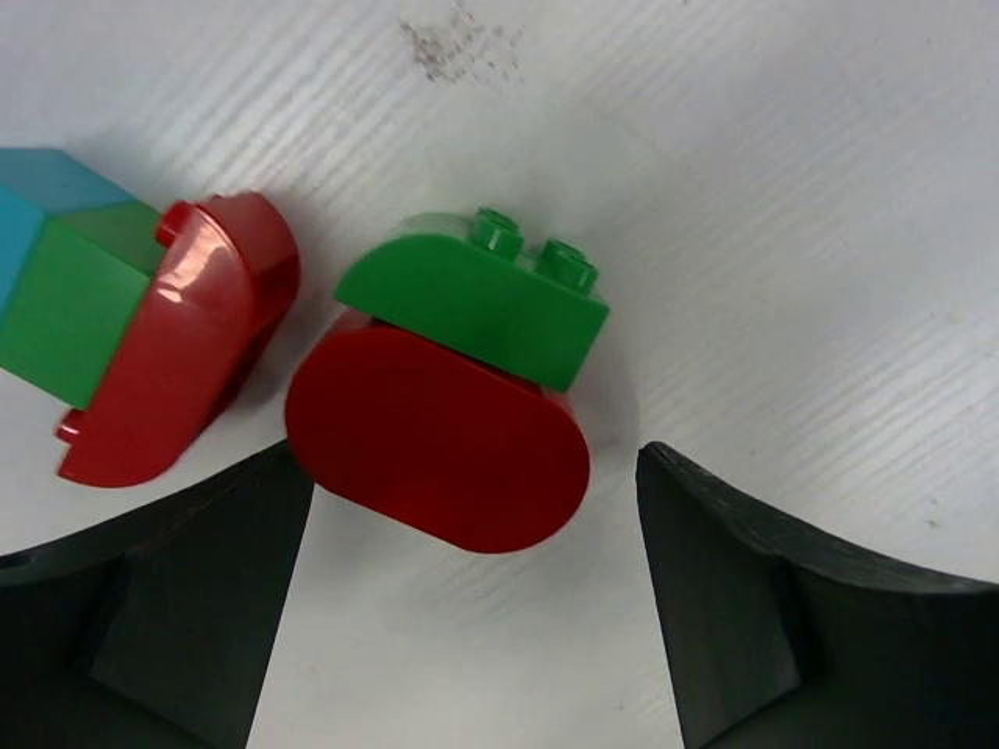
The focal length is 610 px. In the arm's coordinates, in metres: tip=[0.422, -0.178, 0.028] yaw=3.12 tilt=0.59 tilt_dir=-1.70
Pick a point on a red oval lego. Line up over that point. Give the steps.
Red oval lego: pixel (439, 445)
Going straight down, the gripper lands at: (471, 453)
Offset right in the image ≈ -0.006 m
Offset up in the image ≈ 0.014 m
Image right, in the arm's axes = (cos(yaw), sin(yaw)) = (cos(3.12), sin(3.12)) = (-1.000, 0.022)
Image up, in the arm's axes = (-sin(yaw), cos(yaw)) = (-0.022, -1.000)
Move = offset right × image right + offset up × image up = -0.006 × (-1.000, 0.022) + 0.014 × (-0.022, -1.000) = (0.006, -0.014) m
Goal = tip + move = (0.422, -0.178) + (0.006, -0.014) = (0.428, -0.192) m
Length of the move = √(0.006² + (-0.014)²) = 0.015 m
Lined up to begin with (within 0.02 m)? 0.015 < 0.02, so yes
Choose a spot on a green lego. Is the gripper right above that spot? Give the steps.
Green lego: pixel (476, 305)
Going straight down, the gripper lands at: (471, 453)
Offset right in the image ≈ 0.001 m
Offset up in the image ≈ 0.041 m
Image right, in the arm's axes = (cos(yaw), sin(yaw)) = (cos(3.12), sin(3.12)) = (-1.000, 0.022)
Image up, in the arm's axes = (-sin(yaw), cos(yaw)) = (-0.022, -1.000)
Move = offset right × image right + offset up × image up = 0.001 × (-1.000, 0.022) + 0.041 × (-0.022, -1.000) = (-0.002, -0.041) m
Goal = tip + move = (0.422, -0.178) + (-0.002, -0.041) = (0.420, -0.219) m
Length of the move = √((-0.002)² + (-0.041)²) = 0.041 m
Lined up (within 0.02 m)? 0.041 ≥ 0.02, so no
